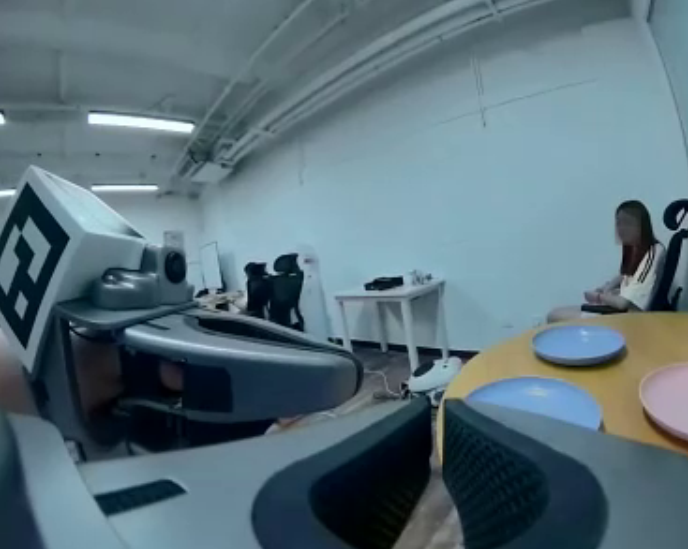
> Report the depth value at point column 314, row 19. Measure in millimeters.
2376 mm.
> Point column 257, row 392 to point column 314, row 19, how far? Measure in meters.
3.469 m.
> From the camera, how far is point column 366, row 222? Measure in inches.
119.1 in.
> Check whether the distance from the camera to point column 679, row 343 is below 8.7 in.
No.
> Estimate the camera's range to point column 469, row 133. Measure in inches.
82.3 in.
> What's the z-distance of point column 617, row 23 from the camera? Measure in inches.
39.7 in.
